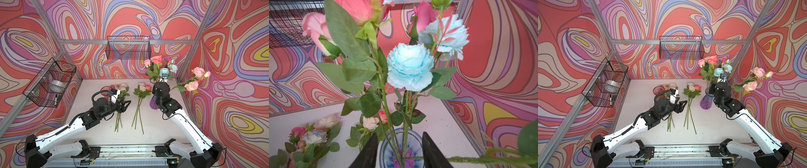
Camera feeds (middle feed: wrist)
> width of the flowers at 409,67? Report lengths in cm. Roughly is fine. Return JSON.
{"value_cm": 6}
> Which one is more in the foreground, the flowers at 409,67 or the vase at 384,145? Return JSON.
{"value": "flowers"}
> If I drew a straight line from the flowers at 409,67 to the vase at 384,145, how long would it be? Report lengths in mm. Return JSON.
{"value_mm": 177}
